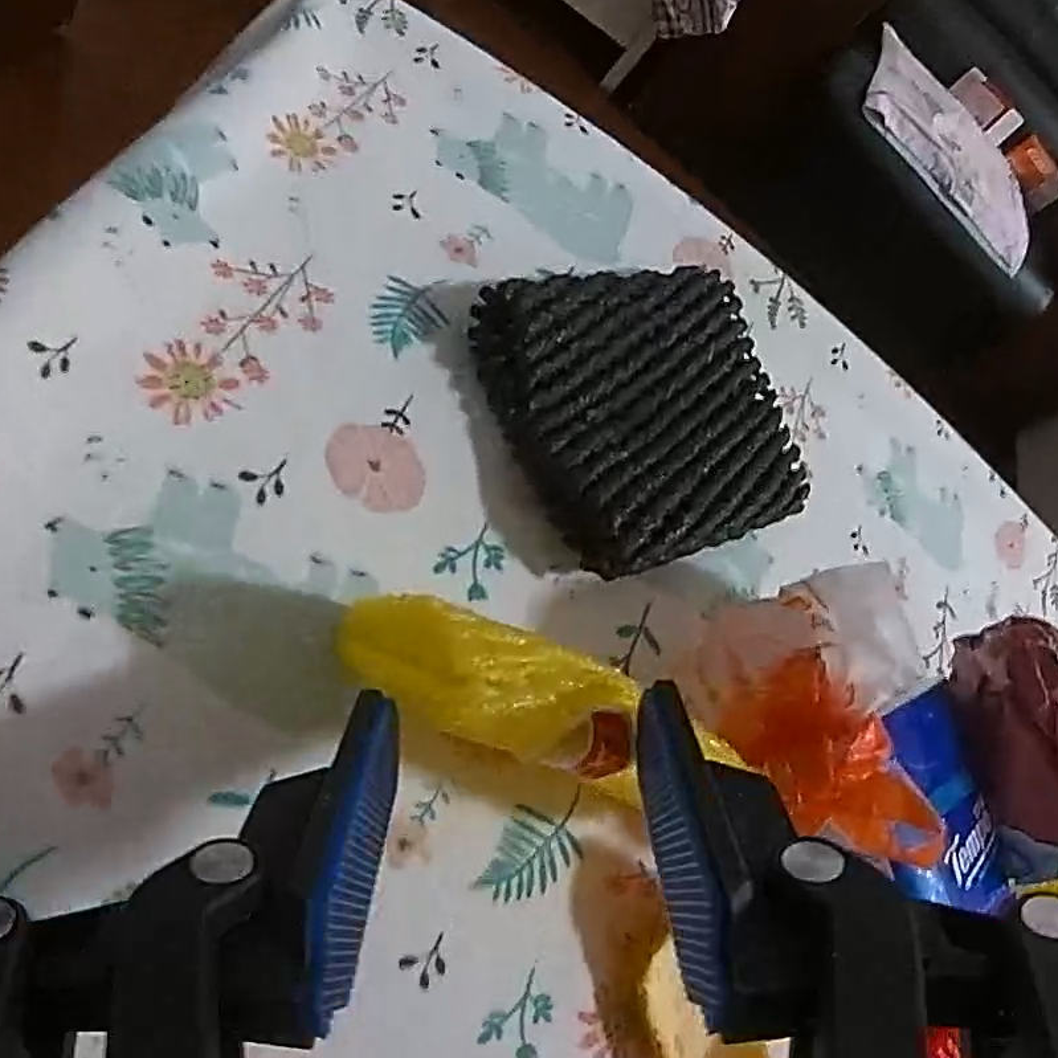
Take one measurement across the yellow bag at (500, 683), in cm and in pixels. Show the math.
Real size ≈ 2.2 cm
Endpoints: (477, 743), (522, 629)
Size in the image = √((522 − 477)² + (743 − 629)²) = 123 px
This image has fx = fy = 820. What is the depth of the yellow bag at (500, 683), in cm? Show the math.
Depth = focal length × real size / size in the image = 820 × 2.2 / 123 = 14.7 cm
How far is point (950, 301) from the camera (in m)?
1.164
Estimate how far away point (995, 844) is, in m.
0.188
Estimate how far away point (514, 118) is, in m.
0.243
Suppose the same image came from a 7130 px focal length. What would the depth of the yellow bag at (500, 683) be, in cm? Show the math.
Depth = focal length × real size / size in the image = 7130 × 2.2 / 123 = 127.5 cm
